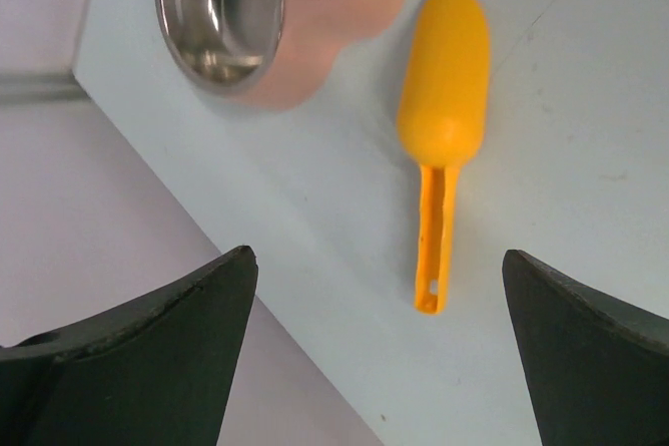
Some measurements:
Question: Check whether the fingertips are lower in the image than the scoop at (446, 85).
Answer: Yes.

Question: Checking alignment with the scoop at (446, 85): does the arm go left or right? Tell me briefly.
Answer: Right, that's it.

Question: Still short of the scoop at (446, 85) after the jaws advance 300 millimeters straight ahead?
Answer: No

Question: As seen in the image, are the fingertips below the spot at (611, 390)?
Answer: No.

